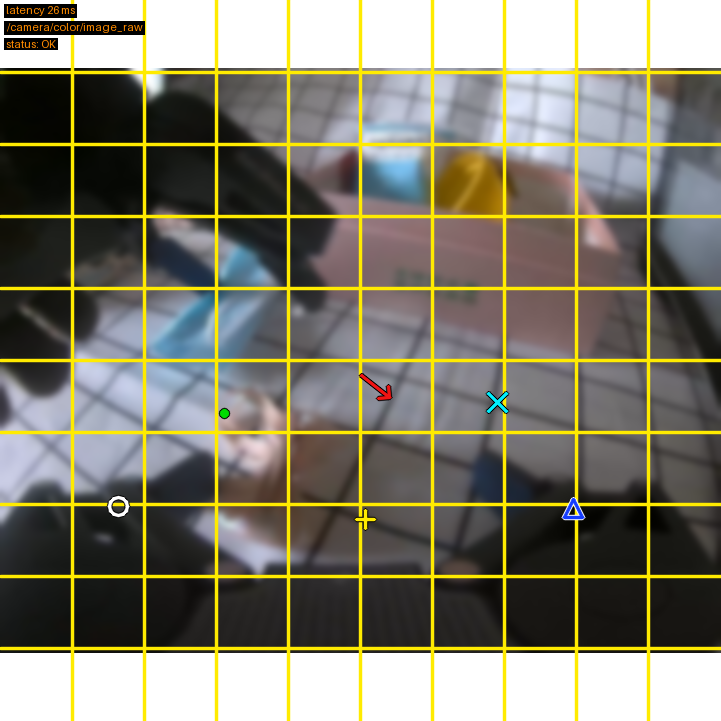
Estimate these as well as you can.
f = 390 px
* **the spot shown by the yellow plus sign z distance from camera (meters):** 0.145
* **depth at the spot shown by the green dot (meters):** 0.182
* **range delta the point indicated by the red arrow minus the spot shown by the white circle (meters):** 0.127
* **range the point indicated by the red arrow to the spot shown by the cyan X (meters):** 0.055
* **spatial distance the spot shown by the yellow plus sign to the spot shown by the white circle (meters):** 0.098
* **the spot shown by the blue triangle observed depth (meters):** 0.072
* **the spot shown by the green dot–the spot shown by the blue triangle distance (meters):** 0.155
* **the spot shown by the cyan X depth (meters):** 0.192
